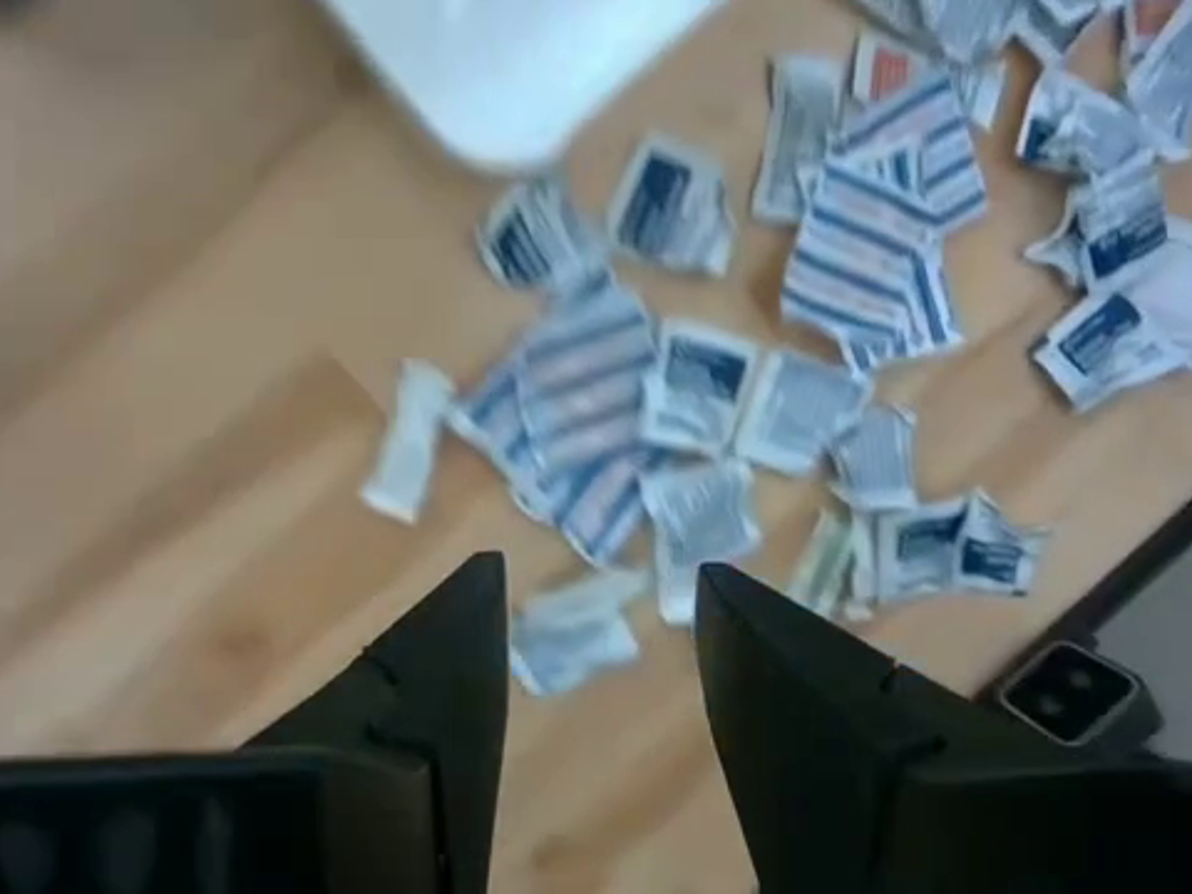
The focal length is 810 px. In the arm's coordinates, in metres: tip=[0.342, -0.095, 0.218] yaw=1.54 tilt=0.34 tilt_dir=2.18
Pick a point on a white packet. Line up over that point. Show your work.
White packet: at (401, 480)
Going straight down, the gripper lands at: (420, 427)
Gap right in the picture ~ -0.007 m
Gap up in the picture ~ -0.020 m
Picture right, in the arm's axes = (cos(yaw), sin(yaw)) = (cos(1.54), sin(1.54)) = (0.031, 1.000)
Picture up, in the arm's axes = (-sin(yaw), cos(yaw)) = (-1.000, 0.031)
Move = gap right * picture right + gap up * picture up = -0.007 * (0.031, 1.000) + (-0.020) * (-1.000, 0.031) = (0.020, -0.008) m
Target = tip + move = (0.342, -0.095) + (0.020, -0.008) = (0.362, -0.103) m
Length of the move = sqrt(0.020**2 + (-0.008)**2) = 0.022 m
Lined up before the move (within 0.02 m)? 0.022 >= 0.02, so no
